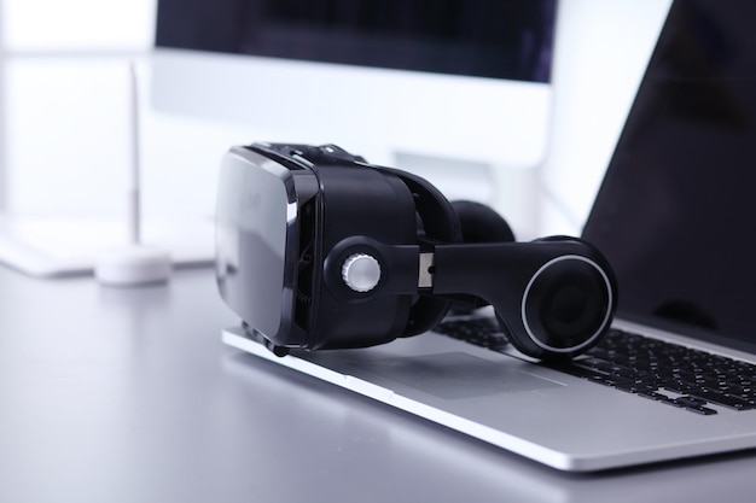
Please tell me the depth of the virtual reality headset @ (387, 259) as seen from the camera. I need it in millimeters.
Around 860 mm.
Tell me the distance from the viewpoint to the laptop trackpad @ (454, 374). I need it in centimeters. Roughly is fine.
89 cm or so.
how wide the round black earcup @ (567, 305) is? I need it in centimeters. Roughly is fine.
My estimate is 6 cm.
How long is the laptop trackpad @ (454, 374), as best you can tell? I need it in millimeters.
107 mm.
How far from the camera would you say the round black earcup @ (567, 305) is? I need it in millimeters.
I'd estimate 907 mm.
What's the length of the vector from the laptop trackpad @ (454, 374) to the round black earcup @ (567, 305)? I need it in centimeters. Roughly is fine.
The distance is about 7 cm.
